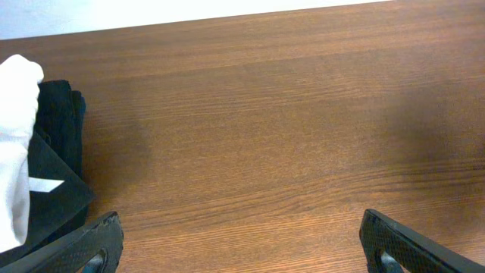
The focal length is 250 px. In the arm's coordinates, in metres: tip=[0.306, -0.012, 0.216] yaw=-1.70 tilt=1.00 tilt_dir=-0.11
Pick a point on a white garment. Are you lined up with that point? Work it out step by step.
White garment: at (20, 72)
Where the gripper would land if lowered straight down: (247, 264)
Offset right in the image: about -0.272 m
Offset up in the image: about 0.197 m
Image right, in the arm's axes = (cos(yaw), sin(yaw)) = (cos(-1.70), sin(-1.70)) = (-0.129, -0.992)
Image up, in the arm's axes = (-sin(yaw), cos(yaw)) = (0.992, -0.129)
Move = offset right * image right + offset up * image up = -0.272 * (-0.129, -0.992) + 0.197 * (0.992, -0.129) = (0.231, 0.244) m
Goal = tip + move = (0.306, -0.012) + (0.231, 0.244) = (0.537, 0.232) m
Length of the move = sqrt(0.231^2 + 0.244^2) = 0.336 m
Lined up (within 0.02 m)? 0.336 >= 0.02, so no
